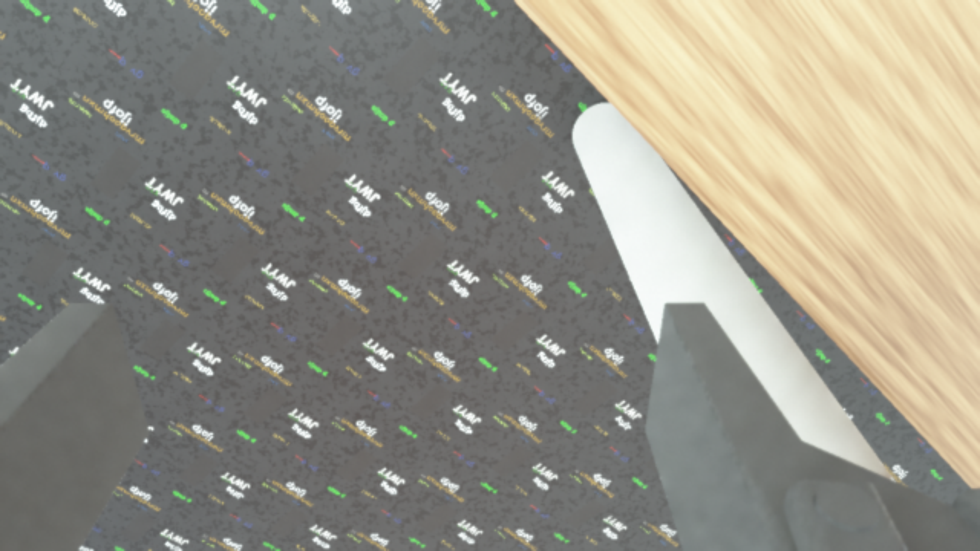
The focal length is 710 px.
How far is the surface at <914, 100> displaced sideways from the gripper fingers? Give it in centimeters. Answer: right: 11.2 cm
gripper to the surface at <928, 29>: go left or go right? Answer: right
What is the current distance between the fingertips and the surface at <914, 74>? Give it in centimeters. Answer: around 14.2 cm
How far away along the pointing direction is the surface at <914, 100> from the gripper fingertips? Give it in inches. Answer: around 3.5 in
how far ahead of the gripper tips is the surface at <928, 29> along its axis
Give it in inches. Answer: around 3.4 in
